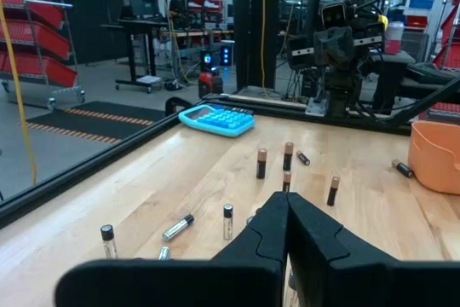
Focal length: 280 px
displacement to the small dark-and-silver battery at (227, 208), fingertip origin, gripper axes
Measure in cm. A rough figure will do. Just the number. Use signs: + is right and up and forward. -> (-5, -10, 16)
How much space is there between your fingertips and the small dark-tipped battery at (335, 182)? Measure in cm. A rough figure will do. Just the number. -> 28
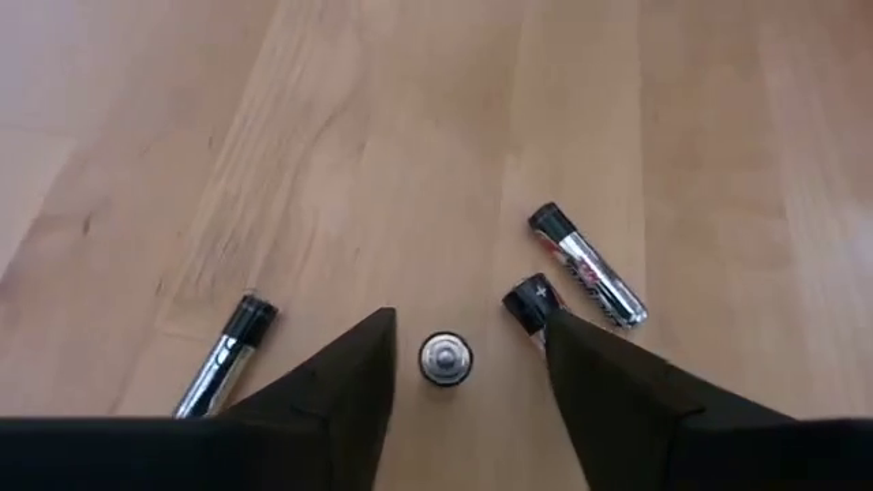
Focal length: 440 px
displacement to the small dark-tipped battery at (553, 227), fingertip origin, gripper axes
Measure in cm. A rough figure will do. Just the number. Positive means right and up and forward. -> (2, 2, 3)
How much space is there between your fingertips and the small dark-and-silver battery at (444, 353)? Measure in cm. A rough figure will do. Just the number. -> 3
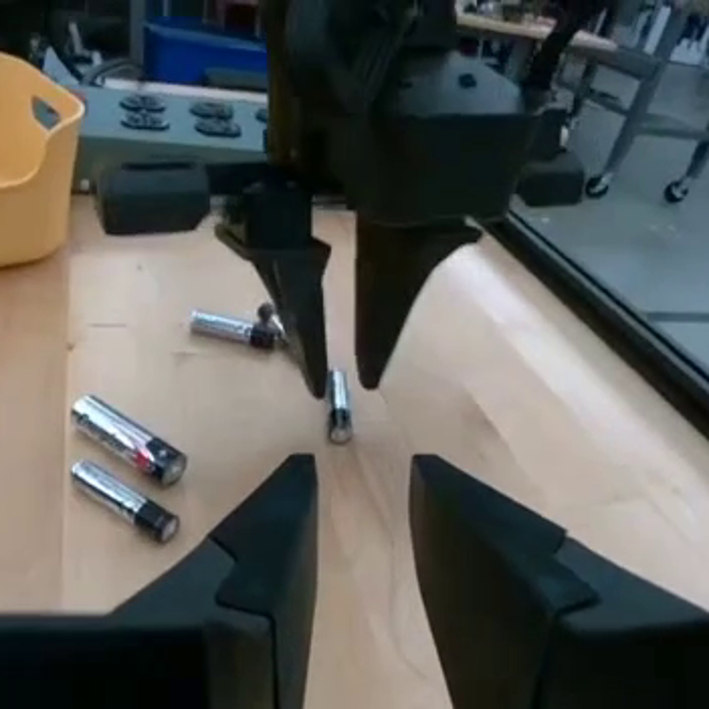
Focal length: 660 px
How much space is there between your fingertips and the battery at (122, 435)? Measure in cm. A rough figure will do. Just the number. -> 16
